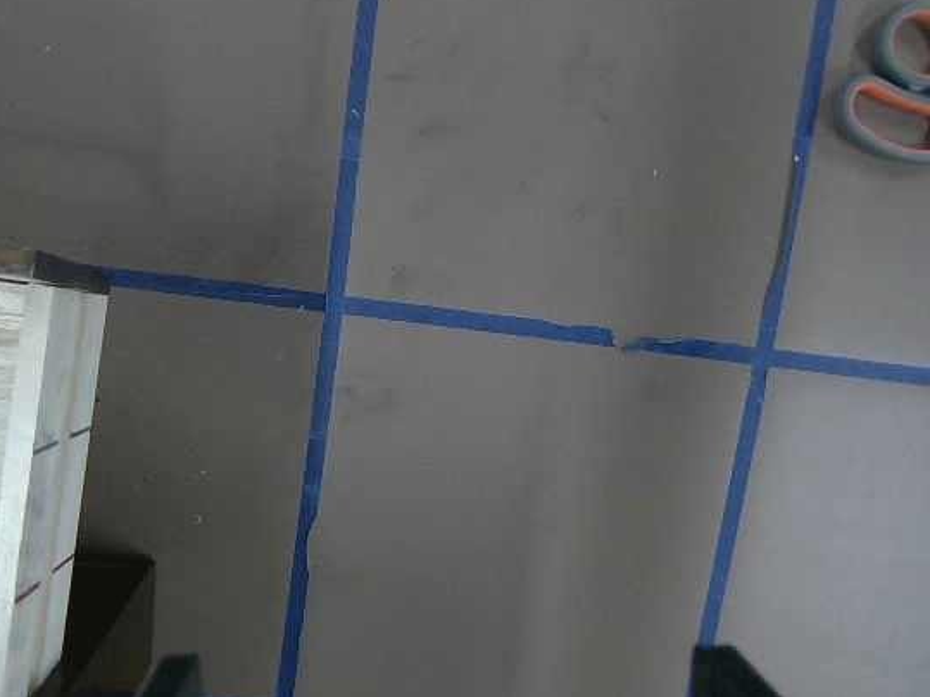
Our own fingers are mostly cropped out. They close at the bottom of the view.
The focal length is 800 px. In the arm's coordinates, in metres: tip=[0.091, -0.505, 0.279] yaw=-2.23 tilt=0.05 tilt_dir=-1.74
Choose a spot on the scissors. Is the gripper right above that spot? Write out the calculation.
Scissors: pixel (904, 85)
Spot straight below the gripper: (387, 440)
Gap right in the picture ~ 0.276 m
Gap up in the picture ~ 0.184 m
Picture right, in the arm's axes = (cos(yaw), sin(yaw)) = (cos(-2.23), sin(-2.23)) = (-0.612, -0.790)
Picture up, in the arm's axes = (-sin(yaw), cos(yaw)) = (0.790, -0.612)
Move = gap right * picture right + gap up * picture up = 0.276 * (-0.612, -0.790) + 0.184 * (0.790, -0.612) = (-0.024, -0.331) m
Target = tip + move = (0.091, -0.505) + (-0.024, -0.331) = (0.067, -0.836) m
Length of the move = sqrt((-0.024)**2 + (-0.331)**2) = 0.332 m
Lined up (within 0.02 m)? 0.332 >= 0.02, so no
